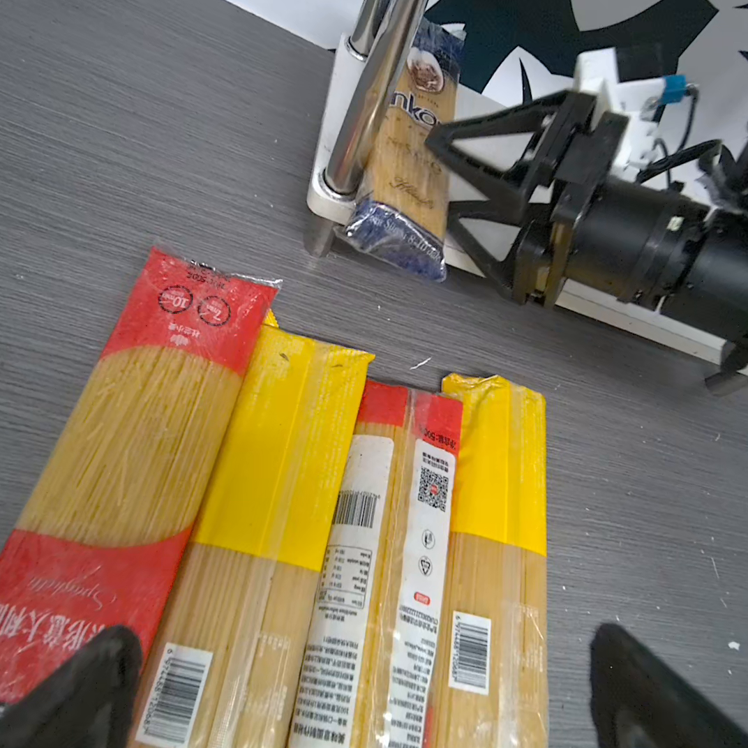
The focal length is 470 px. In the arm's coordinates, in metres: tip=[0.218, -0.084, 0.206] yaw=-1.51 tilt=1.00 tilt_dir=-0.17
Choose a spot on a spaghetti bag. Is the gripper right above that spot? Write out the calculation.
Spaghetti bag: pixel (86, 564)
Going straight down, the gripper lands at: (233, 658)
Offset right in the image ~ -0.075 m
Offset up in the image ~ 0.038 m
Image right, in the arm's axes = (cos(yaw), sin(yaw)) = (cos(-1.51), sin(-1.51)) = (0.061, -0.998)
Image up, in the arm's axes = (-sin(yaw), cos(yaw)) = (0.998, 0.061)
Move = offset right * image right + offset up * image up = -0.075 * (0.061, -0.998) + 0.038 * (0.998, 0.061) = (0.033, 0.077) m
Target = tip + move = (0.218, -0.084) + (0.033, 0.077) = (0.251, -0.007) m
Distance to move = sqrt(0.033**2 + 0.077**2) = 0.084 m
Lined up (within 0.02 m)? 0.084 >= 0.02, so no
